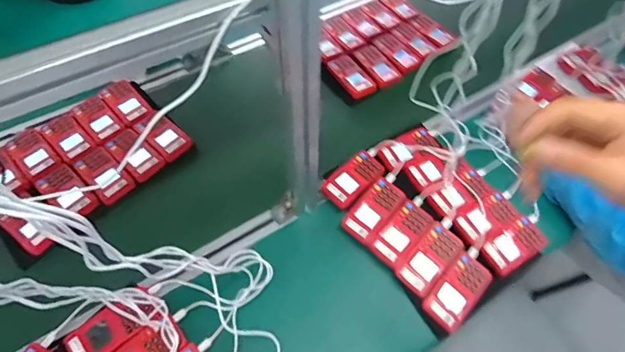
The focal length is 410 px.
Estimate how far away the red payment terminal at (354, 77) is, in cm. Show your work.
Endpoints: (334, 59), (368, 96)
Real span ≈ 11.8 cm
Span in the image = √((368 - 334)² + (96 - 59)²) = 50 px
Depth = focal length · real span / span in the image = 410 · 11.8 / 50 = 96.8 cm
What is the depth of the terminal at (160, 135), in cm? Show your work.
Endpoints: (143, 115), (183, 154)
Real span ≈ 11.6 cm
Span in the image = √((183 - 143)² + (154 - 115)²) = 56 px
Depth = focal length · real span / span in the image = 410 · 11.6 / 56 = 84.9 cm
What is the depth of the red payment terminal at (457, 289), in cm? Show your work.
Endpoints: (482, 264), (433, 323)
Real span ≈ 12.9 cm
Span in the image = √((482 - 433)² + (323 - 264)²) = 77 px
Depth = focal length · real span / span in the image = 410 · 12.9 / 77 = 68.7 cm
